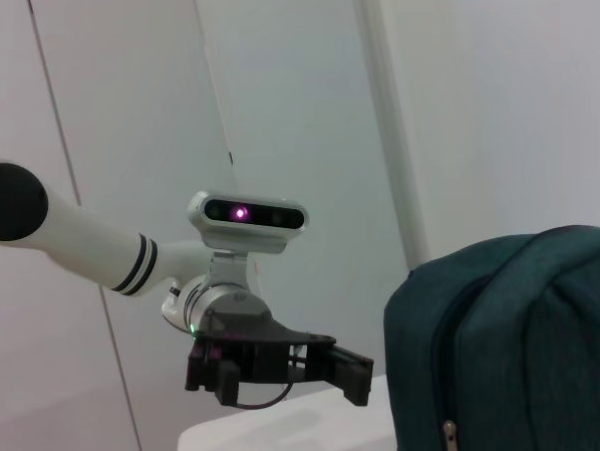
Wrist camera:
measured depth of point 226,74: 148 cm
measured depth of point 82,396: 149 cm
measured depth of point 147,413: 151 cm
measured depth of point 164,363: 151 cm
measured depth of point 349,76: 151 cm
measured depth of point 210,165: 148 cm
